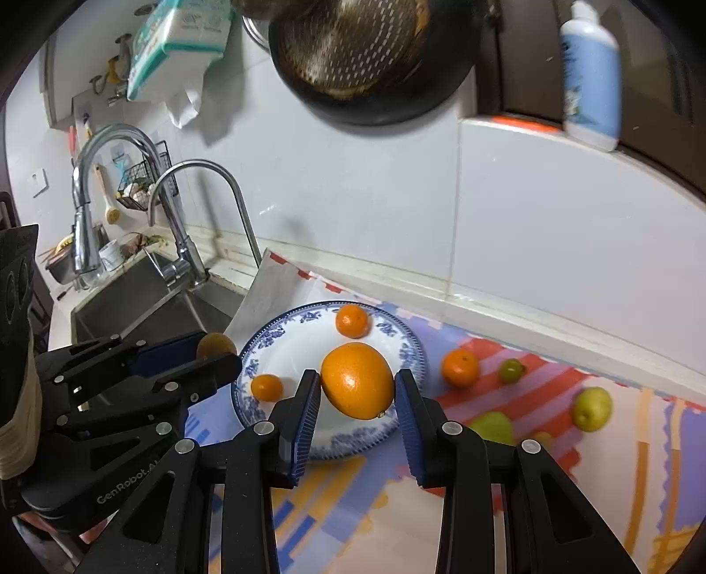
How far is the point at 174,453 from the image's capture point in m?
0.06

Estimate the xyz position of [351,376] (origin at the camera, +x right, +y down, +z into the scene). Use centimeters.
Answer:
(-0.2, 3.0, 11.0)

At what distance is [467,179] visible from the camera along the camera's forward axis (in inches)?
8.99

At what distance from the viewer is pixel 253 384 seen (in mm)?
269

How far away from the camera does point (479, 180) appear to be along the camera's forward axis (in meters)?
0.22

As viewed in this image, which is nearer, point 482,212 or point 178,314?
point 482,212

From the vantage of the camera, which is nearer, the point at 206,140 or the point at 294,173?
the point at 294,173

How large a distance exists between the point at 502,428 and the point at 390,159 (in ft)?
0.92

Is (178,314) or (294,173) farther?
(178,314)

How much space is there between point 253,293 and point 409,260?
0.20 metres

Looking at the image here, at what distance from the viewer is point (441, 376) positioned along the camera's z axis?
0.28m

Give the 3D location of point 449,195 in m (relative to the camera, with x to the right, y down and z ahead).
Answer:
(0.094, -0.110, 0.250)

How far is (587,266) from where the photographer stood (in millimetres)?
199

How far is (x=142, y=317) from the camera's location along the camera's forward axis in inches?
18.16

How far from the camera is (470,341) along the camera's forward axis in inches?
12.16

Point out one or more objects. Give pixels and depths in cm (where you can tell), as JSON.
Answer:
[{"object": "small green-brown fruit", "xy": [510, 370], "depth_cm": 25.3}, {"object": "yellow-green apple-like fruit", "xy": [591, 408]}, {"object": "large glossy orange", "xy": [357, 379], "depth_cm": 10.9}]

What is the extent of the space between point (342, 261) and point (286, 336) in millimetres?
134

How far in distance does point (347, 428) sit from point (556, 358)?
25.8cm
